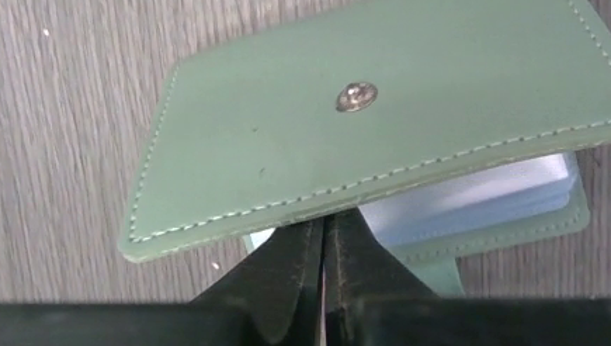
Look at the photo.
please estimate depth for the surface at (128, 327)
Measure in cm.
3.4
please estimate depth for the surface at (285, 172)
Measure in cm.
11.8
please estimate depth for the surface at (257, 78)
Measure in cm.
14.8
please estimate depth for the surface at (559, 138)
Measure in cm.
10.1
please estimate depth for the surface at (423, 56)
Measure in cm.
13.0
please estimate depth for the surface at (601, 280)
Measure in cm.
18.1
